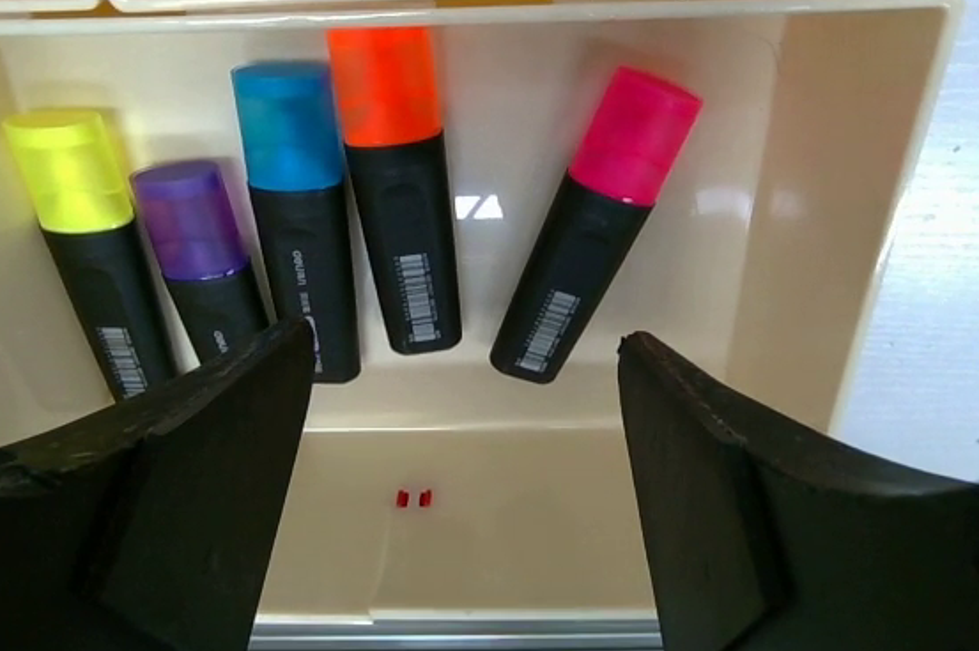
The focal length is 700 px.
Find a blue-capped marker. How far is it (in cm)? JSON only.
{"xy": [284, 98], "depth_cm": 18.1}
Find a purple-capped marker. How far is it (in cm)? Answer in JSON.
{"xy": [181, 195], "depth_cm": 19.6}
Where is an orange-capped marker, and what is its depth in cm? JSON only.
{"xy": [386, 87], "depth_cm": 17.9}
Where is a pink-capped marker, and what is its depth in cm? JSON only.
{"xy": [645, 115], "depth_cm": 18.3}
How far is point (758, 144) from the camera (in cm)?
20.3
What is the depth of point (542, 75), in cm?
19.4
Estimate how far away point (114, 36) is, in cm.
18.9
